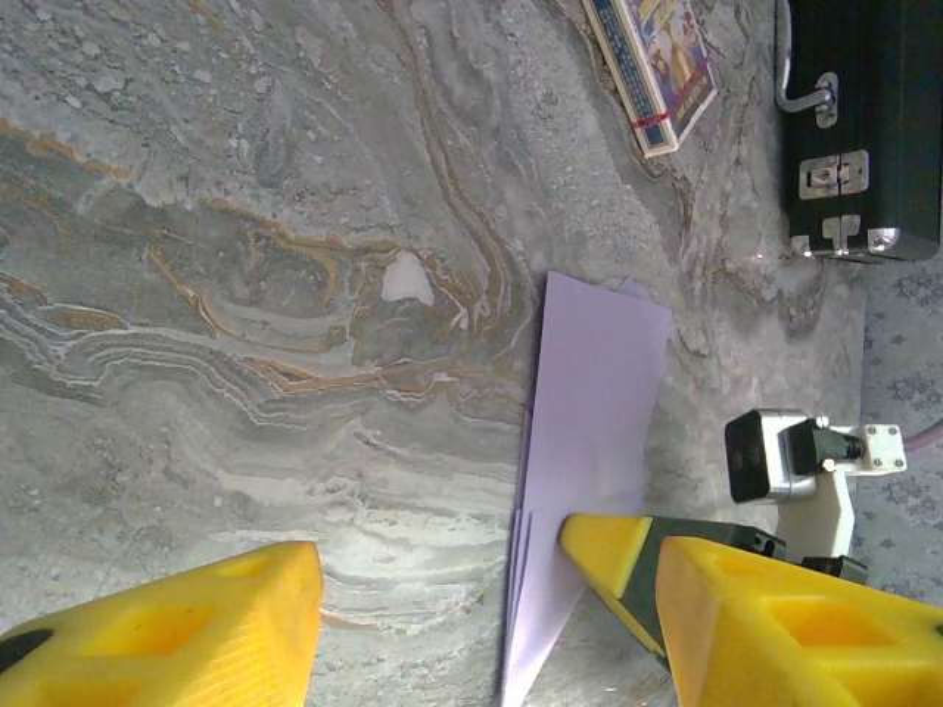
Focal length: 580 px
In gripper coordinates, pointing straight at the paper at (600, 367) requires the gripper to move down.
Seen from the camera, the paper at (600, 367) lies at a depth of 11 inches.
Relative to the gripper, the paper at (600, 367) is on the right.
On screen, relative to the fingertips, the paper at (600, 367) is higher.
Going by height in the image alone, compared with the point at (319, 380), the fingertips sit lower.
